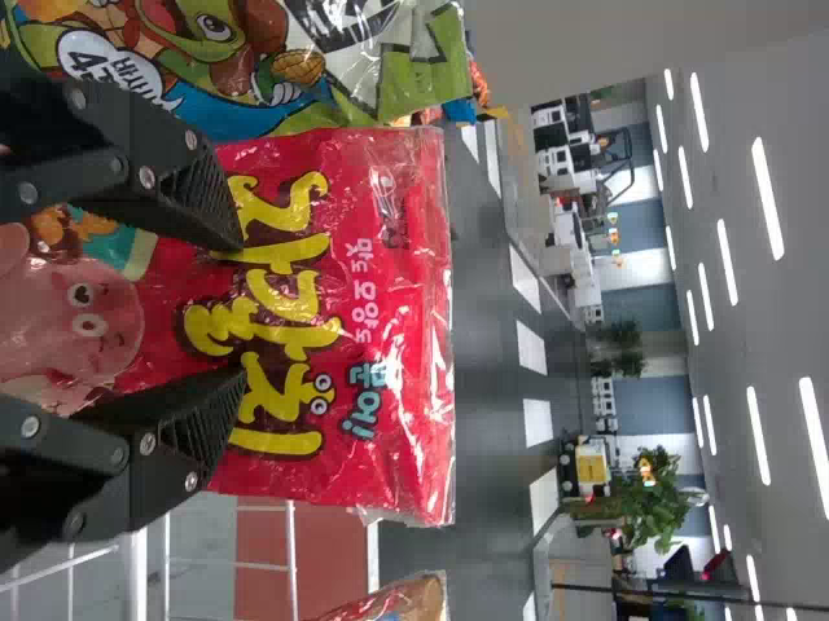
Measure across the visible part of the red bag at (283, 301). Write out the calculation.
Physical size ~ 12.3 cm
Edges: (281, 139), (286, 497)
Size in the image = sqrt((286 - 281)**2 + (497 - 139)**2) = 358 px
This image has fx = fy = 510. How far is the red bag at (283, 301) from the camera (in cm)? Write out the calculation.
Depth = focal length * physical size / size in the image = 510 * 12.3 / 358 = 17.5 cm
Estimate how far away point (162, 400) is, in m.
0.14
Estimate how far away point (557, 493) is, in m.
6.73
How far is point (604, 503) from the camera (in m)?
6.51
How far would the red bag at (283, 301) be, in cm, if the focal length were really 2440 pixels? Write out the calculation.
Depth = focal length * physical size / size in the image = 2440 * 12.3 / 358 = 83.8 cm
